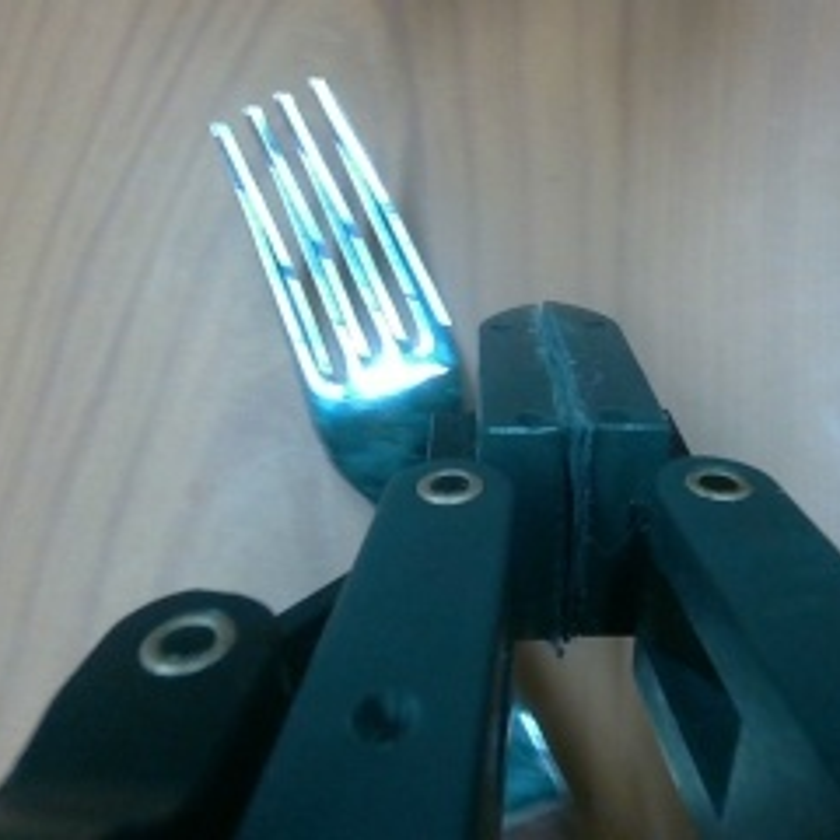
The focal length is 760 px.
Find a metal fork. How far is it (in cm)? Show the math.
Location: (362, 313)
Edges: (281, 310), (420, 262)
Size in the image = √((420 - 281)² + (310 - 262)²) = 147 px
Physical size ≈ 2.4 cm
Depth = focal length × physical size / size in the image = 760 × 2.4 / 147 = 12.4 cm
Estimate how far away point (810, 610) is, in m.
0.060
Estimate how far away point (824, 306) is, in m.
0.107
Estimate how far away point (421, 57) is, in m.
0.134
